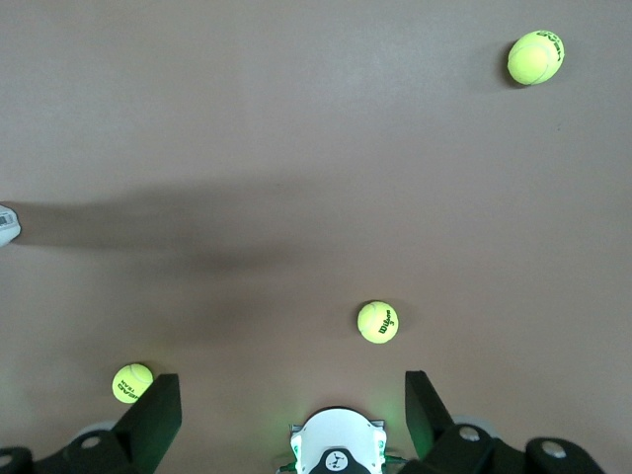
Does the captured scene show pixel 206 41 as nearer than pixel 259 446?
Yes

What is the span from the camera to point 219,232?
2.128ft

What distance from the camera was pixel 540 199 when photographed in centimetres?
61.5

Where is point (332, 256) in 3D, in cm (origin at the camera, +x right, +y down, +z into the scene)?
(2.4, 3.0, 65.6)

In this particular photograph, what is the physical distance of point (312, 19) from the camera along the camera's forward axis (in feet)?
1.79

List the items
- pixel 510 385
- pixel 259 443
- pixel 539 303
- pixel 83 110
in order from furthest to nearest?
pixel 259 443, pixel 510 385, pixel 539 303, pixel 83 110

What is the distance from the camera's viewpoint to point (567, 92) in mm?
565

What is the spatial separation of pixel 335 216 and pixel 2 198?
0.56m

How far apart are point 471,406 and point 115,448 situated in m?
0.78

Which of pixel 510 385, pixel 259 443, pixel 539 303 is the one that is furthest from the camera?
pixel 259 443

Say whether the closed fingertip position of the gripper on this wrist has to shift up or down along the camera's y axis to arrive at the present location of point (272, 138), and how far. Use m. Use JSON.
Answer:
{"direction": "up", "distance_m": 0.216}

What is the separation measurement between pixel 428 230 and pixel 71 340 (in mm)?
692

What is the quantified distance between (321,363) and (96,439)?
64.6 cm

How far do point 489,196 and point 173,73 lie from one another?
0.53m

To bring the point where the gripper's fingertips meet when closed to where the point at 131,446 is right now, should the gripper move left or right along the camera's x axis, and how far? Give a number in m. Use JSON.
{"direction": "left", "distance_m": 0.047}

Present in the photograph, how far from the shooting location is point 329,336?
70.4cm

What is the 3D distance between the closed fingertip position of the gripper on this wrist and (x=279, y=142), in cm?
48.7

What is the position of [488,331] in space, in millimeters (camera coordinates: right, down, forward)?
(309, 169, 691)

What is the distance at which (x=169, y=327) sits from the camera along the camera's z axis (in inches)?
27.87

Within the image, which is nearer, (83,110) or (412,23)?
(412,23)

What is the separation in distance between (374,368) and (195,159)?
494 mm

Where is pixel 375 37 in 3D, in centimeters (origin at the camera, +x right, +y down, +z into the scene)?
(8.3, -29.2, 55.0)

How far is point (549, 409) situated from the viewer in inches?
29.09

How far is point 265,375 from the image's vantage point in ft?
2.41

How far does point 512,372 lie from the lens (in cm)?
71.7

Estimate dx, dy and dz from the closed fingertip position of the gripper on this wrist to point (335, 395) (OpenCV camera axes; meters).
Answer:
(0.043, 0.247, 0.580)

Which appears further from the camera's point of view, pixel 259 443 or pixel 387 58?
pixel 259 443
